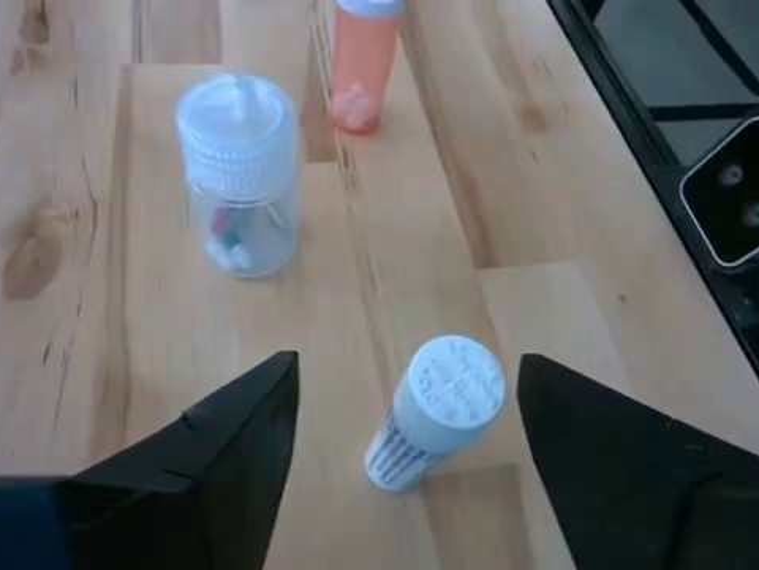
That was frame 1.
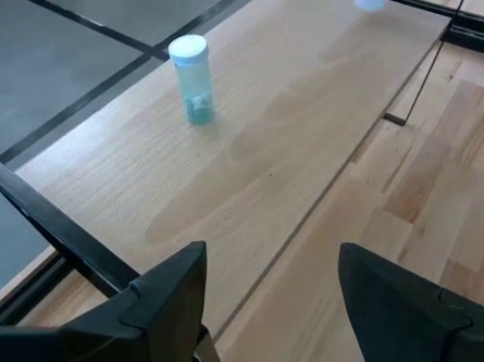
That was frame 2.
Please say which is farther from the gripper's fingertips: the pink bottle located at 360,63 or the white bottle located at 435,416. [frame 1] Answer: The pink bottle.
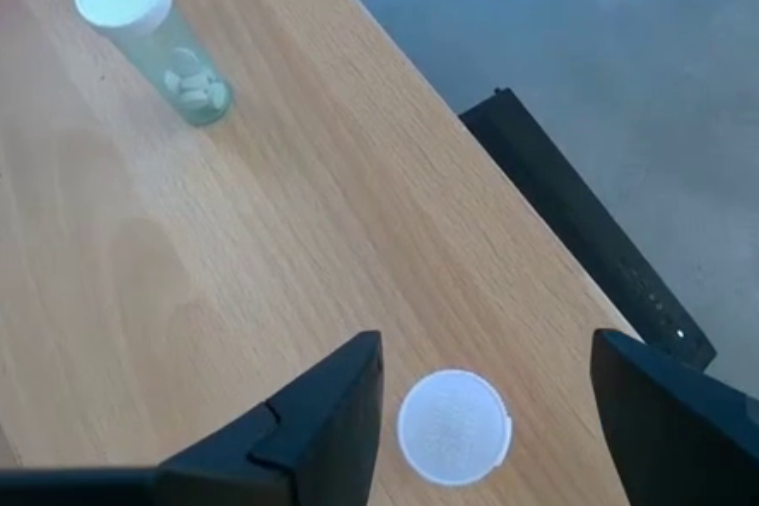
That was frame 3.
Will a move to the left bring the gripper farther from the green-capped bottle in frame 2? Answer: No.
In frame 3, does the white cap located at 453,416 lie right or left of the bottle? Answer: Right.
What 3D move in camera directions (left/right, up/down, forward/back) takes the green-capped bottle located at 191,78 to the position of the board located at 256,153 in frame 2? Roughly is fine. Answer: 5 centimetres to the right, 5 centimetres down, 1 centimetre forward.
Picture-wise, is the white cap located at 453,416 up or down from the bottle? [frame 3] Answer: Down.
